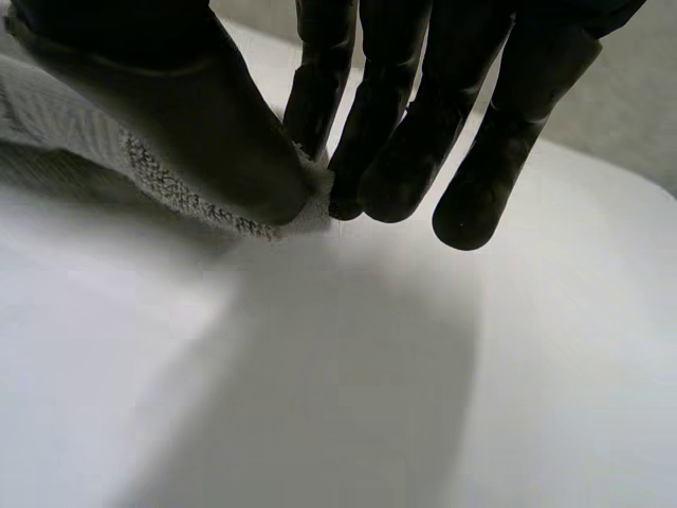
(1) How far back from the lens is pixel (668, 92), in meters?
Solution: 0.499 m
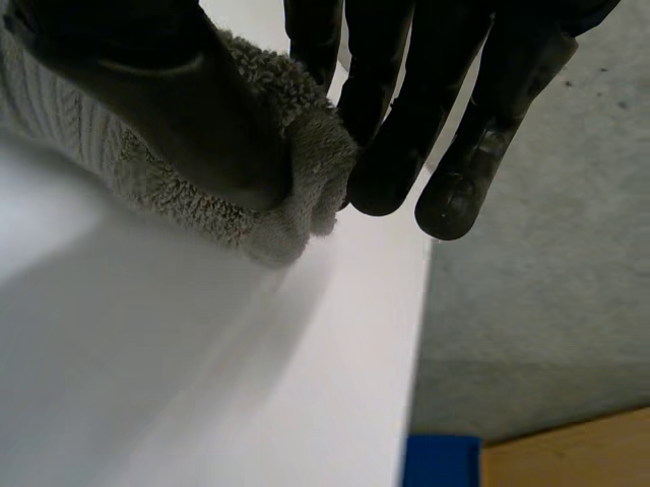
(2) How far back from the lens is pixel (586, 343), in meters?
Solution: 0.686 m
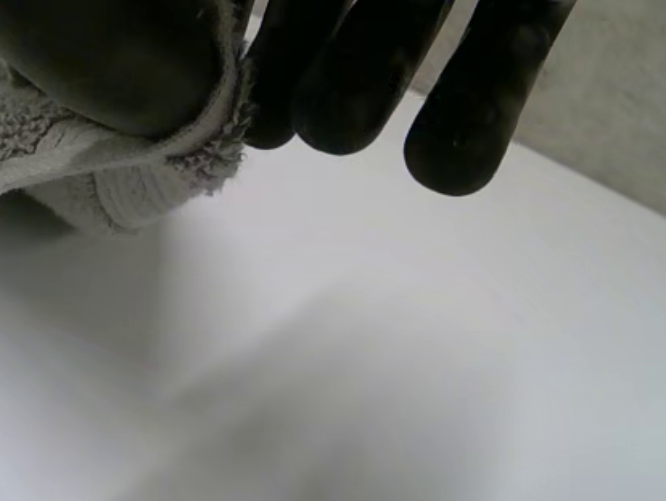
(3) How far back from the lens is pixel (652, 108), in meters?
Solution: 0.599 m
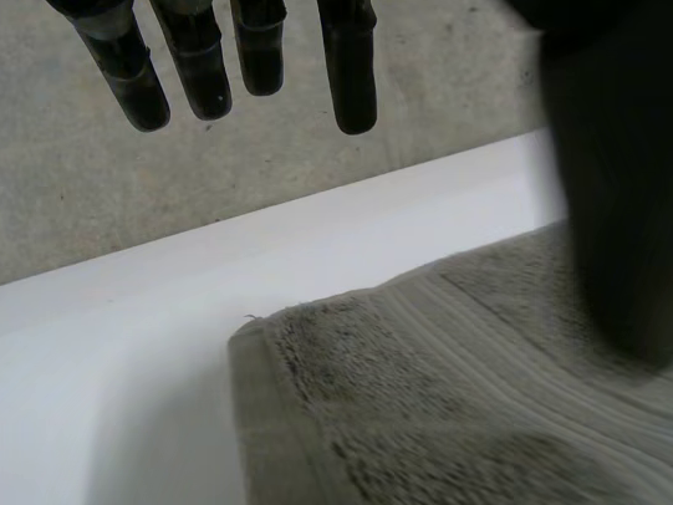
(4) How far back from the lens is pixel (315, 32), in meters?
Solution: 0.528 m
